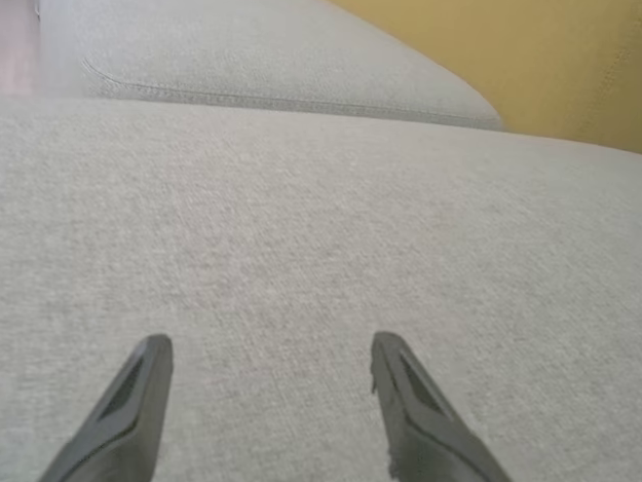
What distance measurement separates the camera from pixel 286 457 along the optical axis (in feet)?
0.390

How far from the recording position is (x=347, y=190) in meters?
0.250

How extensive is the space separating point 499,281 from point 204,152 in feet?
0.491

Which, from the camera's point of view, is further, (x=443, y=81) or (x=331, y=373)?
(x=443, y=81)

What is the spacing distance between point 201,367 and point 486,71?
780mm

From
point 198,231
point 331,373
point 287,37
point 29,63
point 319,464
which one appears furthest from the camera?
point 29,63

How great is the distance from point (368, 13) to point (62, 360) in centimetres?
109.0

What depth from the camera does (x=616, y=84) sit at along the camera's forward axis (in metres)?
0.677

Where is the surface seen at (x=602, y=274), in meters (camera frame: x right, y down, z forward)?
(0.130, 0.016, 0.244)

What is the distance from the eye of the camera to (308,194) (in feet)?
0.774

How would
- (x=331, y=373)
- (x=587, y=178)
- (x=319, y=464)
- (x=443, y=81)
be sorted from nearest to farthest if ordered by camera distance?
(x=319, y=464)
(x=331, y=373)
(x=587, y=178)
(x=443, y=81)

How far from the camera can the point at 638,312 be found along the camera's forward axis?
0.224 metres

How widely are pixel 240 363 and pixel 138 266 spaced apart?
5.2cm

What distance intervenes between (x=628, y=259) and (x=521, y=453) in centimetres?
16.8

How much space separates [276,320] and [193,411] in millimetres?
45

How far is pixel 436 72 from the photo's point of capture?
73.7 cm

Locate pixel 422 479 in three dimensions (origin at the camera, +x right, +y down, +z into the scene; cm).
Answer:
(1.6, 3.8, 7.8)

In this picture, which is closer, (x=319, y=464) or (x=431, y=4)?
(x=319, y=464)

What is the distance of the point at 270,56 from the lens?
0.584 meters

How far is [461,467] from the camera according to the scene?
7.2cm

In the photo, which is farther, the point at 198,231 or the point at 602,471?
the point at 198,231

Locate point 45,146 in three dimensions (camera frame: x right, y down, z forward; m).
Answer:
(-0.125, -0.043, 0.223)

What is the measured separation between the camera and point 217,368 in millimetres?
136
